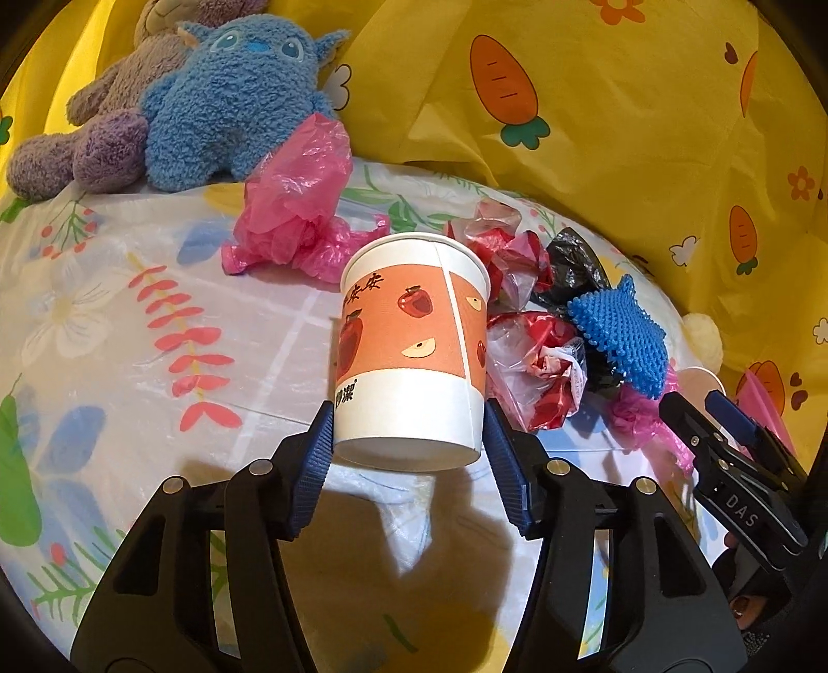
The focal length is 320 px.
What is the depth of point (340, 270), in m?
0.179
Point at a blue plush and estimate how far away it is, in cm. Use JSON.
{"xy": [233, 88], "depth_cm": 17.2}
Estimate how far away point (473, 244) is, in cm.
16.8
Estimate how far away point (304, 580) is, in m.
0.083
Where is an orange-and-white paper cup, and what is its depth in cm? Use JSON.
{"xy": [412, 352], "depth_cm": 10.1}
